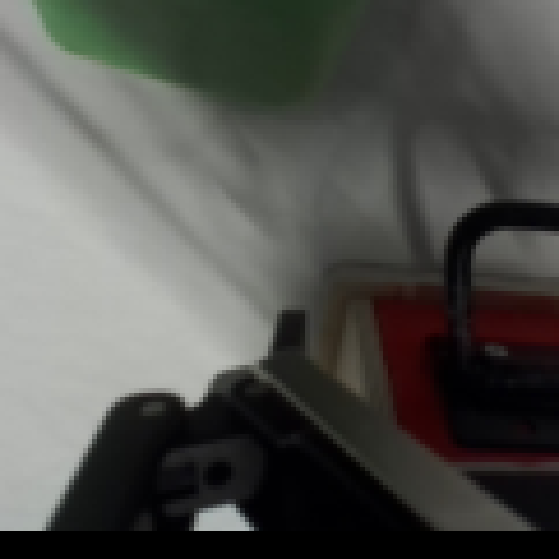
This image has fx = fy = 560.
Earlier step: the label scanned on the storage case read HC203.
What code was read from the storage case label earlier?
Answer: The label on the storage case read HC203.
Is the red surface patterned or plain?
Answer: Plain red
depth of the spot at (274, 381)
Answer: 10.5 cm
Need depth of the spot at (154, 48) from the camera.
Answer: 14.9 cm
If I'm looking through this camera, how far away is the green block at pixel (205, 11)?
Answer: 13.1 cm
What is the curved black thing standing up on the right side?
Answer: A black handle
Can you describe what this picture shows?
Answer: A dark jointed gripper reaches in near a red surface with a black handle, with a blurry green object above and a pale background behind.
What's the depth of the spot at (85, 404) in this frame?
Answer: 25.9 cm
